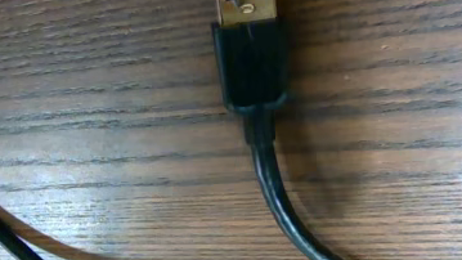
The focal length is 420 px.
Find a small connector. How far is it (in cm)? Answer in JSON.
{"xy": [247, 28], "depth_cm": 8.8}
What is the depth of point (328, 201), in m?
0.114
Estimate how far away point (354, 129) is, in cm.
10.2
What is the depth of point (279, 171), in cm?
11.1
